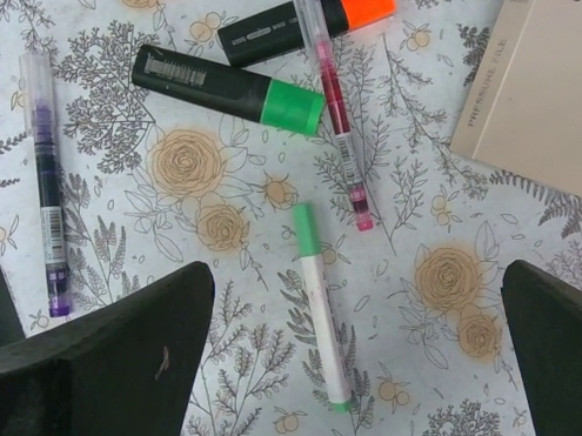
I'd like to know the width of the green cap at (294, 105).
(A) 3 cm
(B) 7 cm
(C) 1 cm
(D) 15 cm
(A)

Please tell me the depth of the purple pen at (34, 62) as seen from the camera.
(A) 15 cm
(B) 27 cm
(B)

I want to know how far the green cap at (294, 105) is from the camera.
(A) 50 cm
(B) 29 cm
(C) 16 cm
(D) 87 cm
(B)

